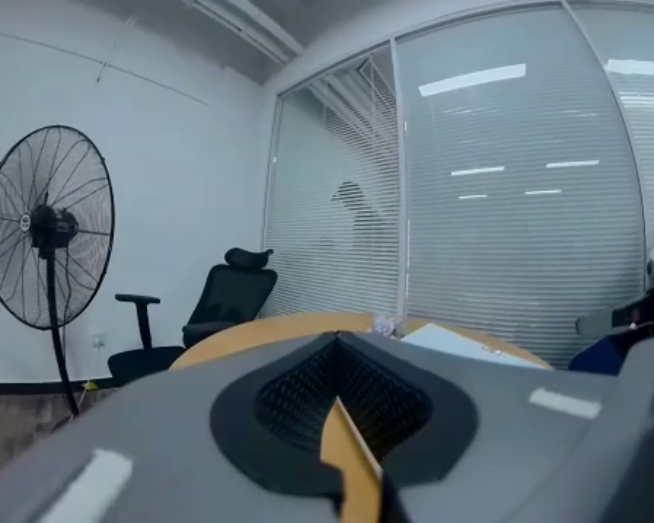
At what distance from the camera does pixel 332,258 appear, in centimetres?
about 128.1 centimetres
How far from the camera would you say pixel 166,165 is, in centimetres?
about 120.3 centimetres
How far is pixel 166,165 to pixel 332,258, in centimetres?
about 127.3 centimetres
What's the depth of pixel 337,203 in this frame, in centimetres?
about 125.4 centimetres
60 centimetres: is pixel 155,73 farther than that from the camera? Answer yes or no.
yes
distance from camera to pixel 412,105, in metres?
about 0.931 metres
